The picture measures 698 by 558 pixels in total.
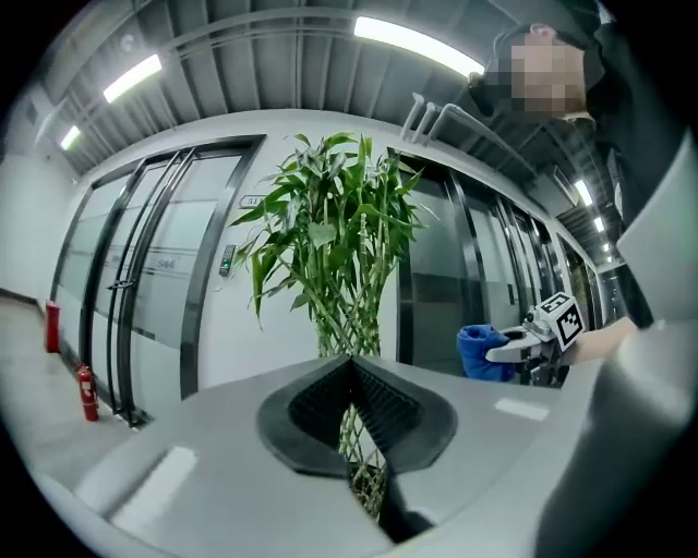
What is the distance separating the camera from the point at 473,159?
64.02 inches

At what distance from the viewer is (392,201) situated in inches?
20.20

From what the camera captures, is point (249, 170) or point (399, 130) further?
point (399, 130)

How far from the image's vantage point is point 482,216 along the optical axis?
1.391m

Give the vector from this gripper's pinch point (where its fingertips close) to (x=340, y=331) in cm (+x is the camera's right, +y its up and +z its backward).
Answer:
(-2.6, -9.4, -31.1)

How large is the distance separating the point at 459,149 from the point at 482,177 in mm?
503

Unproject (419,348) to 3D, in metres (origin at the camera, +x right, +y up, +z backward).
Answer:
(0.435, -0.438, -0.907)

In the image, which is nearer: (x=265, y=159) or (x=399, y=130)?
(x=265, y=159)

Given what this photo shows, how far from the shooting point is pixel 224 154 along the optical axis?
3.593ft

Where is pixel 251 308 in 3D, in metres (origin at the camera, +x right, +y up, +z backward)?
(-0.512, -0.174, -0.794)

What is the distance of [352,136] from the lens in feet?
4.246

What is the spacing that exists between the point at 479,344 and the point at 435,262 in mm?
1019

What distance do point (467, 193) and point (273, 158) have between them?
1936 mm

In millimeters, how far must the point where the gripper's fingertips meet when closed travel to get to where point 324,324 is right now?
366

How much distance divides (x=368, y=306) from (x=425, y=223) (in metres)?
1.055

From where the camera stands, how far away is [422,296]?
1011 mm

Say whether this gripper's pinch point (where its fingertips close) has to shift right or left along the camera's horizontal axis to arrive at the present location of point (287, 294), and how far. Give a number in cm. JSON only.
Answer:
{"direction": "left", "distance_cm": 32.9}

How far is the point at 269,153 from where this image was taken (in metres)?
1.102

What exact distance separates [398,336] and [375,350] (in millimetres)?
463

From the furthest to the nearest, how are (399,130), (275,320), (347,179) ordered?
1. (399,130)
2. (275,320)
3. (347,179)

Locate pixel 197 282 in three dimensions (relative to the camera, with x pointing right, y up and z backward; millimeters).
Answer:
(-885, -38, -774)

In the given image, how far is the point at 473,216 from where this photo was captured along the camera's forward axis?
1356 millimetres

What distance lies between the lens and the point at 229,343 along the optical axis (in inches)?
28.62

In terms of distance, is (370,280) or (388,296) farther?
(388,296)

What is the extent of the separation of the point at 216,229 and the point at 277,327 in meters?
0.743

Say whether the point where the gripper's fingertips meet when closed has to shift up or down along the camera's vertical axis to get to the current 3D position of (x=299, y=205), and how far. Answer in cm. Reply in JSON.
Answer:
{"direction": "up", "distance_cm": 22.3}

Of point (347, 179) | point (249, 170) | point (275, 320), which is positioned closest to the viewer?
point (347, 179)
